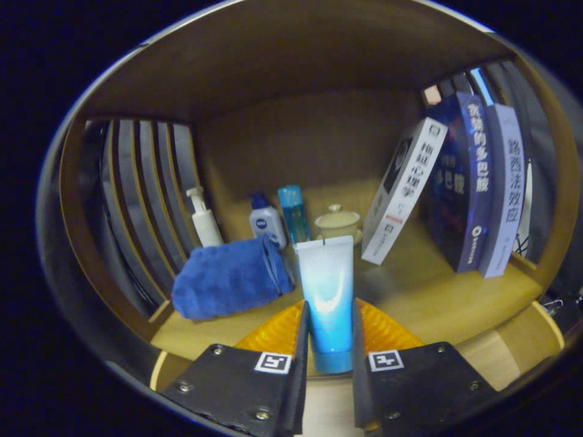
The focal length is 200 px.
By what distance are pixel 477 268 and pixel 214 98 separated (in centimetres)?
53.0

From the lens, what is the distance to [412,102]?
313 millimetres

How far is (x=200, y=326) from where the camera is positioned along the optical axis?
21.1cm

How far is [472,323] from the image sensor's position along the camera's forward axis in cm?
10.8

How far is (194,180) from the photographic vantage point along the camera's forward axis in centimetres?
40.4

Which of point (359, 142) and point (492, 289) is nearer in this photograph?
point (492, 289)

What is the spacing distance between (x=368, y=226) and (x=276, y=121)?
309 millimetres

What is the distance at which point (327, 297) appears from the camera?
122 mm

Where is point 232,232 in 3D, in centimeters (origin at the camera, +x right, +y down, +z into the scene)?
(-14.4, 3.6, 46.9)

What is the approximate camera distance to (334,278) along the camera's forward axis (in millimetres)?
124

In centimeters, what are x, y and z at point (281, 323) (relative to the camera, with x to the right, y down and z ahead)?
(-0.9, 7.1, 10.3)

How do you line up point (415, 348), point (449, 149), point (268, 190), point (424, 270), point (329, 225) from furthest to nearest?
point (268, 190)
point (329, 225)
point (424, 270)
point (449, 149)
point (415, 348)

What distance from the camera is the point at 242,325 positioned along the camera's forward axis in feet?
0.688

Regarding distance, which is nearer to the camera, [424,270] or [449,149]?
[449,149]

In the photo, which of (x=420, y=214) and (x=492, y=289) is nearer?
(x=492, y=289)

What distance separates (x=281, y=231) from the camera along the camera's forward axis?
1.316ft

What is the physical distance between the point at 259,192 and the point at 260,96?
0.233 m

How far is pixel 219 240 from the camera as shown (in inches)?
15.67

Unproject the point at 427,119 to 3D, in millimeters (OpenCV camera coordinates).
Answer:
(159, -148, 174)

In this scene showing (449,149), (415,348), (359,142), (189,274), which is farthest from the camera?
(359,142)

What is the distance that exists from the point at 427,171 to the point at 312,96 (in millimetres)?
301

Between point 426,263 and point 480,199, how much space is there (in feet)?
0.458

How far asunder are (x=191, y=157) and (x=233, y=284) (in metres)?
0.343
